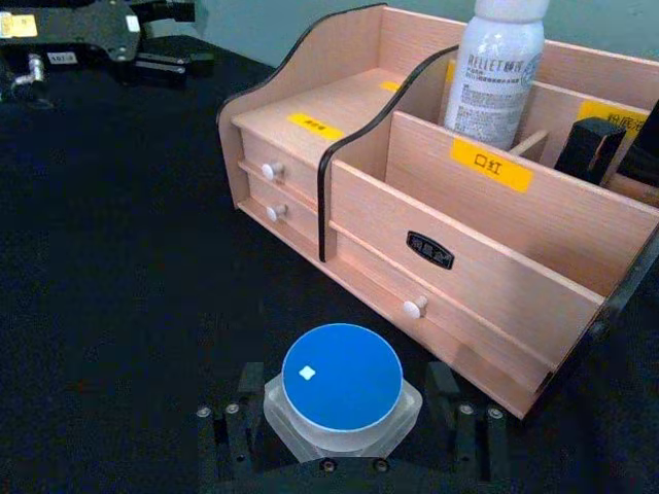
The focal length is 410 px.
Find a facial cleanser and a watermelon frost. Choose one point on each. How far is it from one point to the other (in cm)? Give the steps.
Facial cleanser: pixel (500, 67), depth ≈ 21.4 cm
Watermelon frost: pixel (342, 378), depth ≈ 17.7 cm
Offset in the image plane ≈ 17.5 cm
Depth offset = 21.4 − 17.7 = 3.7 cm
Straight-line distance = √(offset in the image plane² + depth offset²) = √(17.5² + 3.7²) = 17.9 cm
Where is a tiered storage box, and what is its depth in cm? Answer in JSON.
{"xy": [494, 248], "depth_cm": 18.9}
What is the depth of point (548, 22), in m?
0.358
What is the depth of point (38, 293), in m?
0.287
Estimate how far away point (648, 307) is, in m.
0.276
